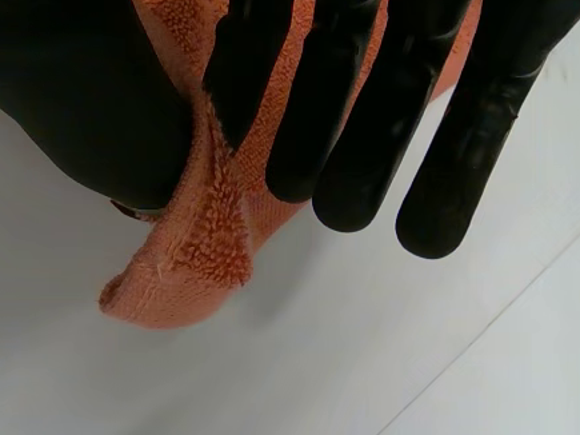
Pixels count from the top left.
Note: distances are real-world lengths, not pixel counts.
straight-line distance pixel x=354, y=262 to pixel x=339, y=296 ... 0.7 in.
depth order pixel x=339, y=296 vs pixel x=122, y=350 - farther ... Pixel x=339, y=296.
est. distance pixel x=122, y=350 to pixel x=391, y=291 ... 4.6 in.
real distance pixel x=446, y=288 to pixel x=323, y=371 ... 3.1 in.
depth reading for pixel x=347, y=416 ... 8.1 in.
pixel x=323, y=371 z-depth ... 8.0 in.
